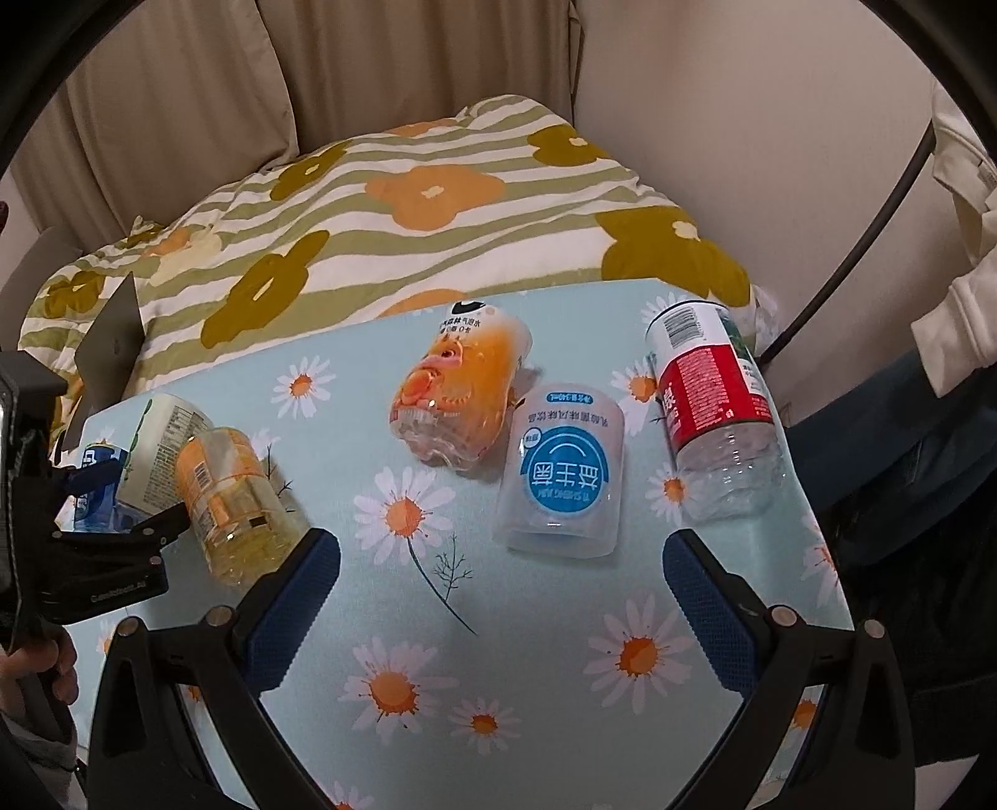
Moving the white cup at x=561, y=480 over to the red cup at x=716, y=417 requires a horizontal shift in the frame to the right.
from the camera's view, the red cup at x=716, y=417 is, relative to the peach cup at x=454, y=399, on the right.
